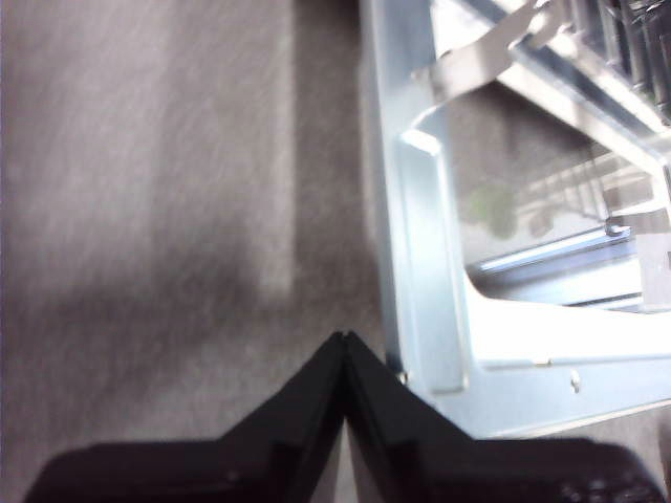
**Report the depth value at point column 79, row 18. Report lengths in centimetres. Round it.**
14 centimetres

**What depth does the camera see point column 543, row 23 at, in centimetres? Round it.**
15 centimetres

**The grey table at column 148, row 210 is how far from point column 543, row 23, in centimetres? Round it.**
13 centimetres

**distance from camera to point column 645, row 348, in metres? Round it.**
0.22 metres

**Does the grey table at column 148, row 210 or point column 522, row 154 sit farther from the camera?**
Point column 522, row 154

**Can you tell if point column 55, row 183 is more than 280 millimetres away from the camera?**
No

